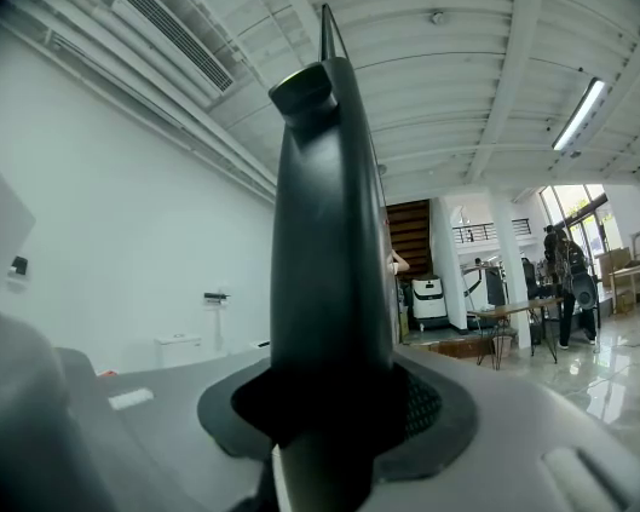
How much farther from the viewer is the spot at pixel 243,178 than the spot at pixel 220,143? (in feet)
Looks like 2 ft.

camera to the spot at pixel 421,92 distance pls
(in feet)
Looks like 4 ft.

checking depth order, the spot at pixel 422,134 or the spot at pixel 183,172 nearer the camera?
Pretty sure it's the spot at pixel 183,172.

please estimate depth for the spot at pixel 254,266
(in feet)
Its depth is about 7 ft.

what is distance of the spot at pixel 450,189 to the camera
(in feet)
8 ft or so.

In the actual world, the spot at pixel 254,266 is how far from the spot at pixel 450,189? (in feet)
About 10 ft.

